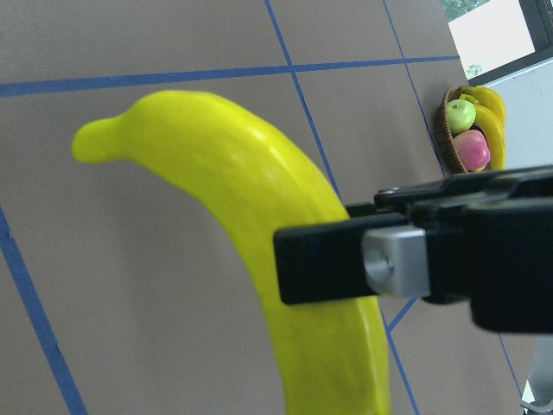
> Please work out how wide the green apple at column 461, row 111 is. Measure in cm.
5.5
